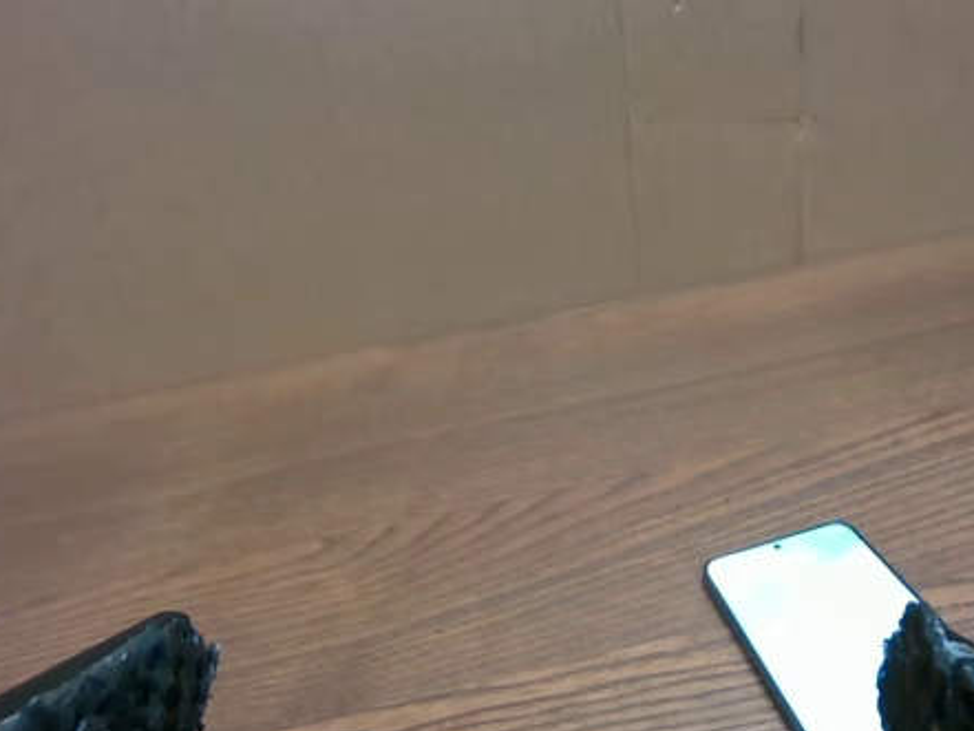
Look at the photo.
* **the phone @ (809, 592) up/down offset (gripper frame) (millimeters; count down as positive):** 136
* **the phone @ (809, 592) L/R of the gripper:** right
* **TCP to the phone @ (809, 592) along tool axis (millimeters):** 167
